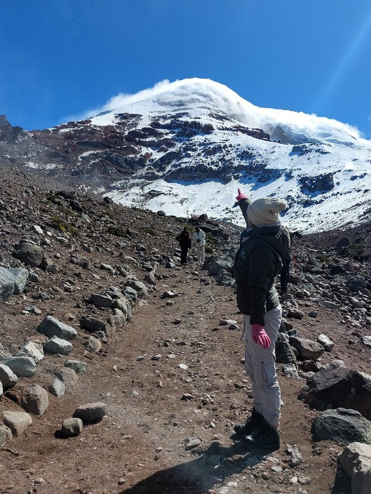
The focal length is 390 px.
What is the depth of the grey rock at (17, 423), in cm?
399.0
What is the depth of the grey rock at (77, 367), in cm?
575.0
